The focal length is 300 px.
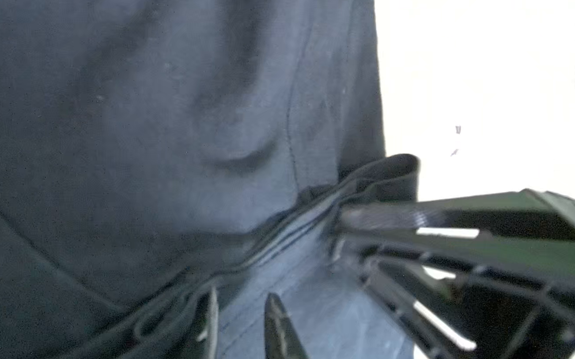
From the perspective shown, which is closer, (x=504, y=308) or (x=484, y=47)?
(x=504, y=308)

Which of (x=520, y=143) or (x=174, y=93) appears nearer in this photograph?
(x=174, y=93)

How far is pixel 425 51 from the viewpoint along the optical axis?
0.676ft

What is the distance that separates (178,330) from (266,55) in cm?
9.0

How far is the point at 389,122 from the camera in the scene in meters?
0.18

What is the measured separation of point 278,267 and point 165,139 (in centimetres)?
6.9

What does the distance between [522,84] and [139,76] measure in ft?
1.39

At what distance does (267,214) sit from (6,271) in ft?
0.27

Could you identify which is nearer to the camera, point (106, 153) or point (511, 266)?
point (106, 153)

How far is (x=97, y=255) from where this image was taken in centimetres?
8.3

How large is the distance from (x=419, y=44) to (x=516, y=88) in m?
0.22

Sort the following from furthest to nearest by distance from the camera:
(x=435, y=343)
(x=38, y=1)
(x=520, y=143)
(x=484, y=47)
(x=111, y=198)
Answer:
(x=520, y=143), (x=484, y=47), (x=435, y=343), (x=111, y=198), (x=38, y=1)

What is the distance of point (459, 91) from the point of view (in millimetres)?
252

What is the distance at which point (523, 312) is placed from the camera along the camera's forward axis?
0.13 metres

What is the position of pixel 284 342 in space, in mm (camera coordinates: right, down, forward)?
(-2, 36, 77)

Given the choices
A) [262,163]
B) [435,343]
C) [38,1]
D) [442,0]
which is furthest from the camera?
[442,0]

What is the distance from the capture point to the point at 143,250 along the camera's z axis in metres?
0.09

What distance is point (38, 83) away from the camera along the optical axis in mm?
64

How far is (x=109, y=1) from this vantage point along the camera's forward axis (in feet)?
0.23

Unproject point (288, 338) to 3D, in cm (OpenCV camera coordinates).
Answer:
(-0.1, 3.5, 7.8)

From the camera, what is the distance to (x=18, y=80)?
0.06 meters

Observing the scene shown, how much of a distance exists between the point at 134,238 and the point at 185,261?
1.9 centimetres

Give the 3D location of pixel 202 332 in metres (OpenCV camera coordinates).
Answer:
(-0.022, 0.036, 0.078)
